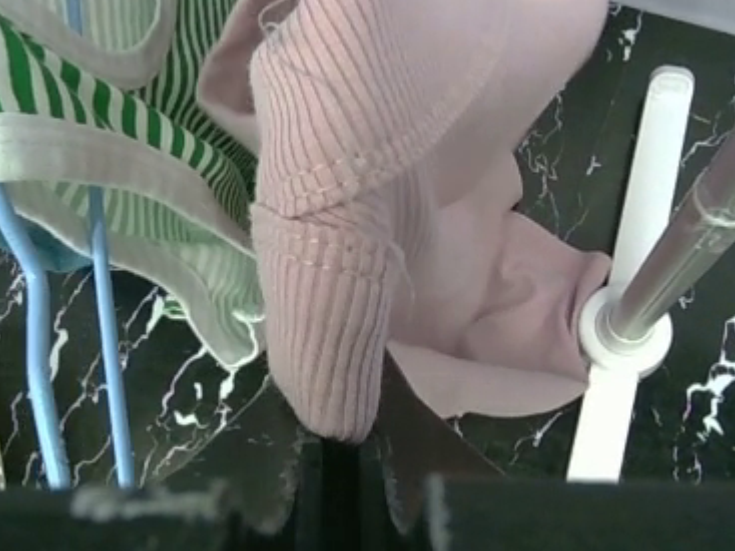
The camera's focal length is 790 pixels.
**Question:** I need to know: is the surface at <297, 339> nearer the camera than the surface at <11, 97> is? Write 1 for yes and 0 for no.
**Answer:** 1

**Question:** I need to know: is the surface at <211, 5> nearer the camera than the surface at <285, 267> is? Write 1 for yes and 0 for no.
**Answer:** 0

**Question:** I need to know: is the surface at <673, 289> nearer the camera than the surface at <379, 97> is? Write 1 for yes and 0 for no.
**Answer:** 0

**Question:** Tell me how far into the scene the surface at <419, 93> sits, measured from the camera. Give it in centimetres. Just the number.
**Answer:** 11.1

**Question:** how far apart the surface at <11, 97> and the surface at <285, 267>
Give it in centimetres. Just the number.
**Answer:** 7.3

**Question:** need distance the surface at <297, 339> to the surface at <419, 93>
Give it in centimetres. Just the number.
**Answer:** 3.9

**Question:** Length of the straight line joining the surface at <211, 5> and the surface at <673, 289> (centimetres)? Just the number.
**Answer:** 24.1

